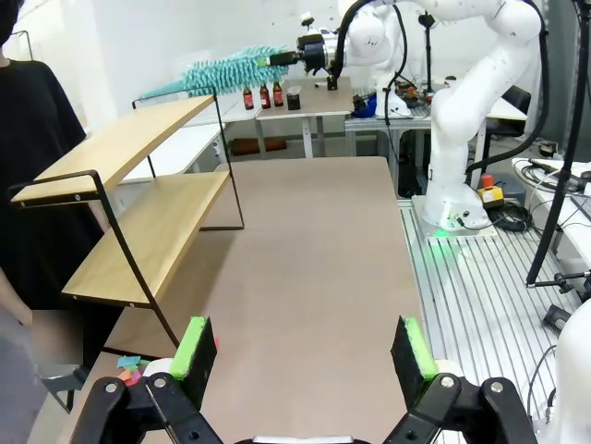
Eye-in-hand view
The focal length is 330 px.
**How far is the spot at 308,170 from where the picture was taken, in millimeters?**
1066

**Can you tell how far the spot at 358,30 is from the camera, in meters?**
0.713

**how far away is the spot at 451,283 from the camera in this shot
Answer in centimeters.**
79.3

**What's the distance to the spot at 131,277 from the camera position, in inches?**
18.6

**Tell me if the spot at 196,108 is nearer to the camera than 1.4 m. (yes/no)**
yes

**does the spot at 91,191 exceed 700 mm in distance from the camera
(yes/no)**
no

